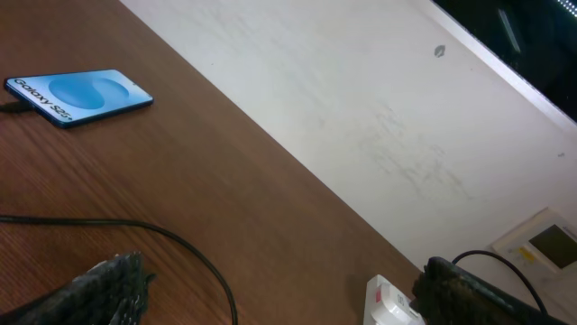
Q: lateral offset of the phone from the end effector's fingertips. 24.6 cm to the left
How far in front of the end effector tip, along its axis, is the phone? 26.8 cm
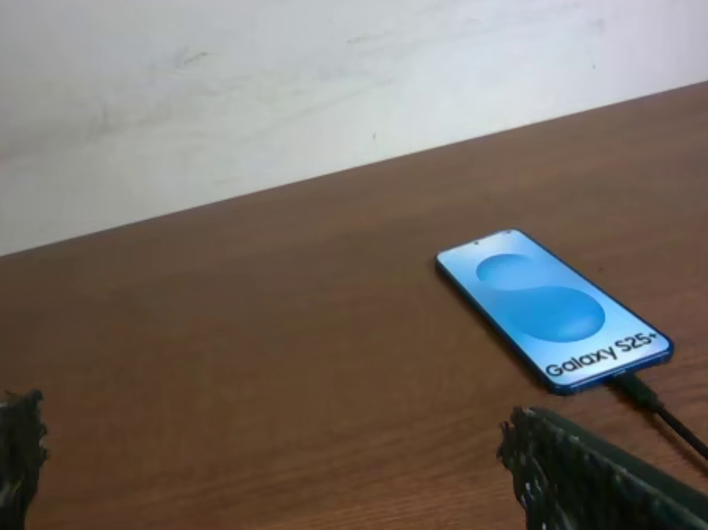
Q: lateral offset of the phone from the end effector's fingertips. 18.0 cm to the right
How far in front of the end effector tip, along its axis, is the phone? 18.1 cm
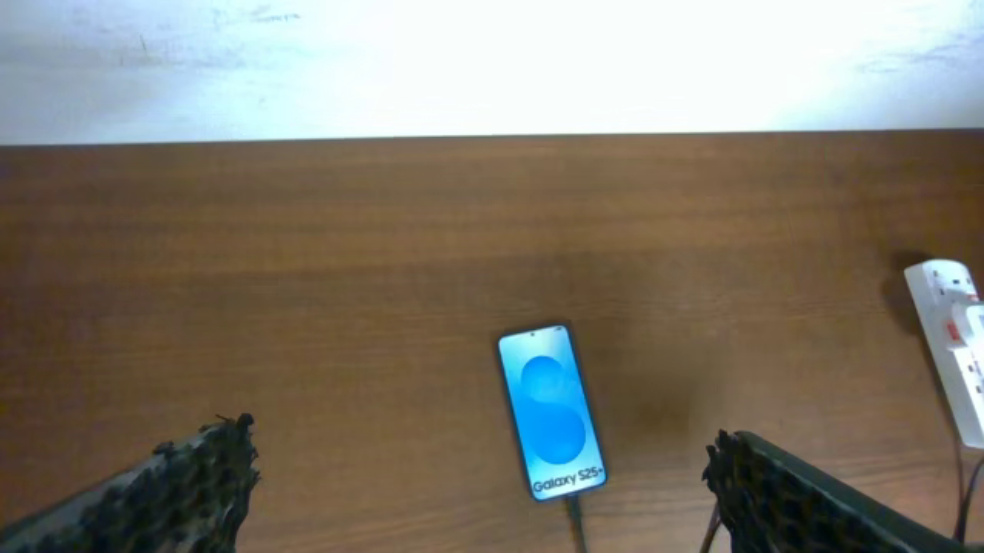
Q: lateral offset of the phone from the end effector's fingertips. 5.4 cm to the right
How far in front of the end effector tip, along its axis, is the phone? 31.5 cm
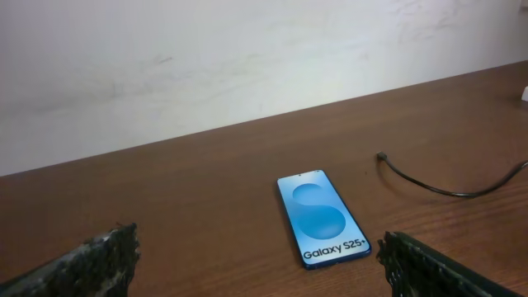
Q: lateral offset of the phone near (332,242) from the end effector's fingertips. 7.6 cm to the right
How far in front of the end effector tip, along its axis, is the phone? 15.0 cm
